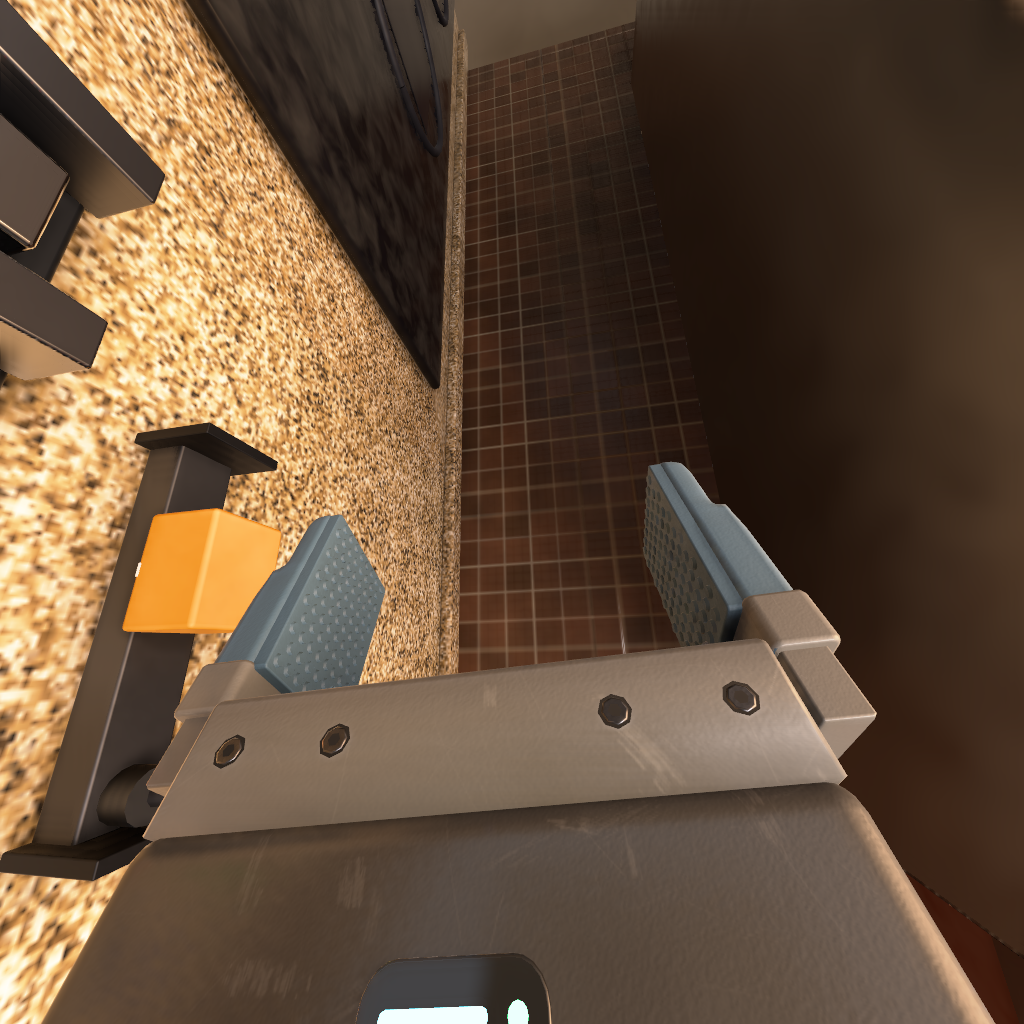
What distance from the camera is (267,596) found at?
9.8 centimetres

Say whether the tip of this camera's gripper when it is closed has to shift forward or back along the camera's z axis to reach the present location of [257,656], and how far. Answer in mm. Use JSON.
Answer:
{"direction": "back", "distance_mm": 46}

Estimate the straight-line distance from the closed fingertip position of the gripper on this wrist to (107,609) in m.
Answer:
0.27

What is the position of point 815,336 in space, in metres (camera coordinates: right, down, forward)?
(0.324, -0.187, 0.418)

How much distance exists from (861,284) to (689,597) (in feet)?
1.41

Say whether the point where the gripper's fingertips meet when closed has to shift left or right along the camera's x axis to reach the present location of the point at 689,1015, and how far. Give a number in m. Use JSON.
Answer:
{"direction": "right", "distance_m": 0.020}

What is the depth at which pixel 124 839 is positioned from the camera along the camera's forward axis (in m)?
0.20

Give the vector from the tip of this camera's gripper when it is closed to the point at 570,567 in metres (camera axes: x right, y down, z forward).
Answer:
(0.131, 0.113, 0.721)

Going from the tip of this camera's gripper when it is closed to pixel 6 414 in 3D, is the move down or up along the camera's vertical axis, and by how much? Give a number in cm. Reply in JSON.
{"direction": "up", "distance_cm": 5.8}

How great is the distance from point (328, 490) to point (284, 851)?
45.5cm

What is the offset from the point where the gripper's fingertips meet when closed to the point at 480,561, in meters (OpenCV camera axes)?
(-0.068, 0.106, 0.765)

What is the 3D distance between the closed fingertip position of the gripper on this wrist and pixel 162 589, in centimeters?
21.8

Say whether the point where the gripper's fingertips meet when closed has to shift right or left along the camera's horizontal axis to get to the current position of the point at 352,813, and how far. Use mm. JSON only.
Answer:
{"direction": "left", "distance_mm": 18}

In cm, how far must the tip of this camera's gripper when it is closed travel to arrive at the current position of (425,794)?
8.4

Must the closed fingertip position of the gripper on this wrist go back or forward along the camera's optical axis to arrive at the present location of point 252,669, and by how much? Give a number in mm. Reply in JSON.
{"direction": "back", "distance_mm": 48}

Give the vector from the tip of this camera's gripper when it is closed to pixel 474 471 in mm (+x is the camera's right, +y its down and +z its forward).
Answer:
(-89, -108, 841)

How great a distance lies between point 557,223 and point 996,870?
1.46 m

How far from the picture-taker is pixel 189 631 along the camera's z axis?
0.774ft

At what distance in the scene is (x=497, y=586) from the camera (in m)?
0.87

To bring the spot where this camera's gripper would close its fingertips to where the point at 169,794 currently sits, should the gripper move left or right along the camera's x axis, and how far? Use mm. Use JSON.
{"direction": "left", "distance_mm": 48}
